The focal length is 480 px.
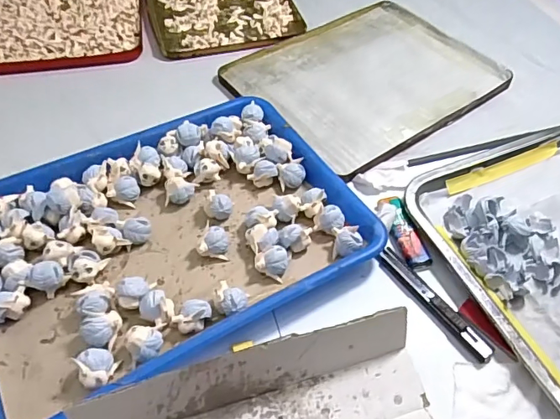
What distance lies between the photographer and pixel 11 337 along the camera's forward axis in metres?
0.38

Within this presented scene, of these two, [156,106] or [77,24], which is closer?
[156,106]

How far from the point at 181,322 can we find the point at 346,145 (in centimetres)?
25.5

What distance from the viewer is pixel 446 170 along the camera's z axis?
1.519ft

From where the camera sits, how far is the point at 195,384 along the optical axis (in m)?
0.32

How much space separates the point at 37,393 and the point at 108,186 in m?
0.18

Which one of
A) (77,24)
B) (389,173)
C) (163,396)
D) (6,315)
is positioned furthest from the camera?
(77,24)

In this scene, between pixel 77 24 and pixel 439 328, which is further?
pixel 77 24

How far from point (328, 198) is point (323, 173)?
0.083ft

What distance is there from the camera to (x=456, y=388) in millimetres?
350

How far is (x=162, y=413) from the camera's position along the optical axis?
32.5 cm

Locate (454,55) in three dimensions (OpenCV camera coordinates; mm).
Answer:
(226, -200, 604)

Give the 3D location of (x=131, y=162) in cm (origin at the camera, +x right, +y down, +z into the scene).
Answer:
(-14.0, -4.5, 46.5)

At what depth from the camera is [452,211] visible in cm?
43.9

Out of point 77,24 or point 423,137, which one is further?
point 77,24

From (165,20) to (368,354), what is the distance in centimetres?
52.6

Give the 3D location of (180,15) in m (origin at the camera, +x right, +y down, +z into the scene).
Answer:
(-0.135, -0.266, 0.667)

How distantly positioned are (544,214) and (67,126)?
504 mm

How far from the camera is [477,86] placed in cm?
55.8

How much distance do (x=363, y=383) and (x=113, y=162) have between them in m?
0.30

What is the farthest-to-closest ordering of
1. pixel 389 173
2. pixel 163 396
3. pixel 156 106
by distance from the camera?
pixel 156 106, pixel 389 173, pixel 163 396

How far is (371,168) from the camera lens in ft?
1.61

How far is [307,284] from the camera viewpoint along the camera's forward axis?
37.1cm
